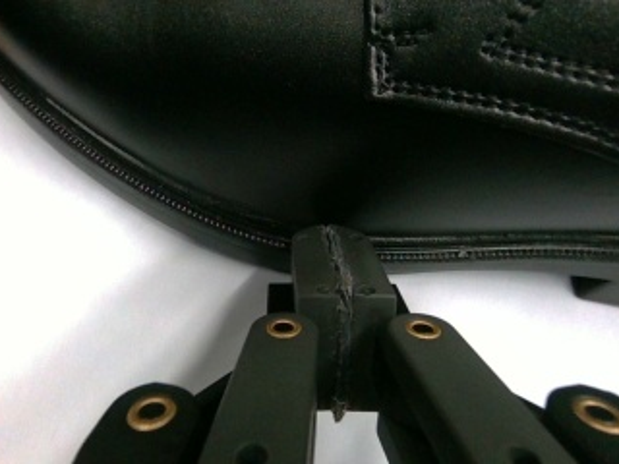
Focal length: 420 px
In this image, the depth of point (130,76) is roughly 0.11 m.
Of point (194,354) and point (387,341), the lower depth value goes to point (387,341).
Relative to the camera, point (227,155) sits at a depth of 0.12 m.
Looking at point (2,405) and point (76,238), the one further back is point (76,238).
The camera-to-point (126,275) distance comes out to 0.13 m.
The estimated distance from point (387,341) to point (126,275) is 0.09 m.
